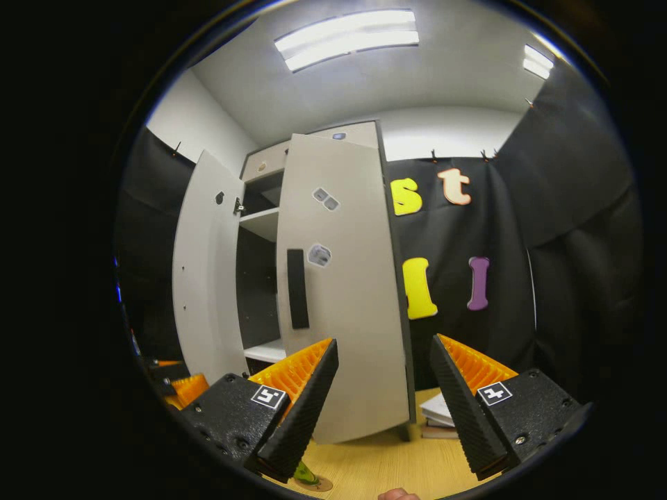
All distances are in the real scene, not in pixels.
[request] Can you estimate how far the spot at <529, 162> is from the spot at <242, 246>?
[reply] about 54.1 inches
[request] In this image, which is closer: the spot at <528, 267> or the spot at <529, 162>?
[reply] the spot at <529, 162>
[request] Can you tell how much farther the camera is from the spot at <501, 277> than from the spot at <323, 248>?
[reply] about 13.3 inches
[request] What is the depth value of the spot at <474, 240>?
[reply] about 33.9 inches
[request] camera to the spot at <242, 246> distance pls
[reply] about 29.6 inches
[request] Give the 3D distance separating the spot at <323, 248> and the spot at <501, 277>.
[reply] about 35.9 inches
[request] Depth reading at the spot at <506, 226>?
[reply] about 31.9 inches
